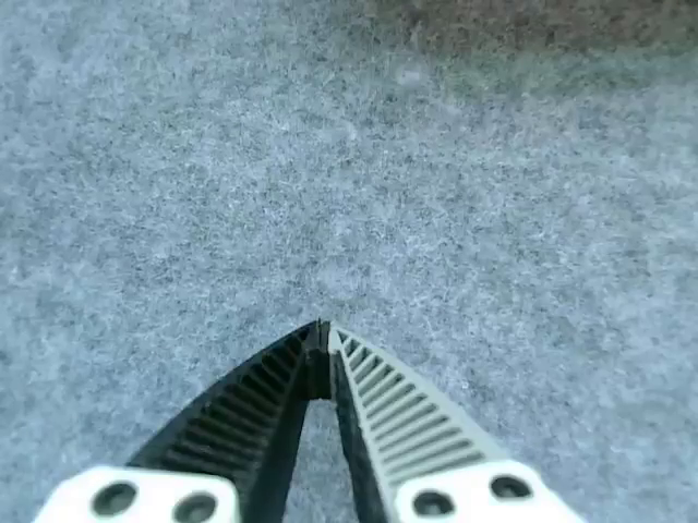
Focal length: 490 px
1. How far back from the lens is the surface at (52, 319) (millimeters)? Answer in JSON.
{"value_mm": 137}
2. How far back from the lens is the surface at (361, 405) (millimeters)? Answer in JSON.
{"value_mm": 95}
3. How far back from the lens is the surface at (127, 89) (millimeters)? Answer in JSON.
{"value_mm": 142}
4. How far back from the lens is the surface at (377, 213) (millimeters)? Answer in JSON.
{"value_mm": 136}
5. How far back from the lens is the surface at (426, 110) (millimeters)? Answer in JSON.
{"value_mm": 139}
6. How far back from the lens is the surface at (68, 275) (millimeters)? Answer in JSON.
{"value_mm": 138}
